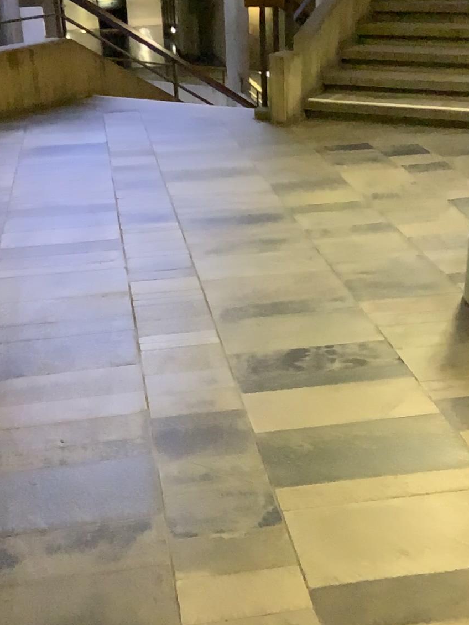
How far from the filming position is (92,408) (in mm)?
2833

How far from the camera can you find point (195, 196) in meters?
4.95

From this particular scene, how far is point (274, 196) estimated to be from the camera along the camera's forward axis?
16.0 ft

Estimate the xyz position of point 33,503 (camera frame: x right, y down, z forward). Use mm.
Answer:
(-545, 519, 2365)

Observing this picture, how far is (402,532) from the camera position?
2.19 meters

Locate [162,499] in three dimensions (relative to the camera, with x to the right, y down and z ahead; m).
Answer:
(-0.20, 0.51, 2.36)

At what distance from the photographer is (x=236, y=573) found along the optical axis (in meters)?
2.07

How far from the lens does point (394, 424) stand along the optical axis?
2666 millimetres

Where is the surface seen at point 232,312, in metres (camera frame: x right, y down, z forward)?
(-0.01, 0.00, 3.50)

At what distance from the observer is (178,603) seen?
6.50 ft

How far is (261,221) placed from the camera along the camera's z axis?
178 inches

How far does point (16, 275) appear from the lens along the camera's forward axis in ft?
13.0

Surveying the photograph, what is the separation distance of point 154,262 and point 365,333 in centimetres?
119

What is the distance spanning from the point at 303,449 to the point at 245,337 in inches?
31.8
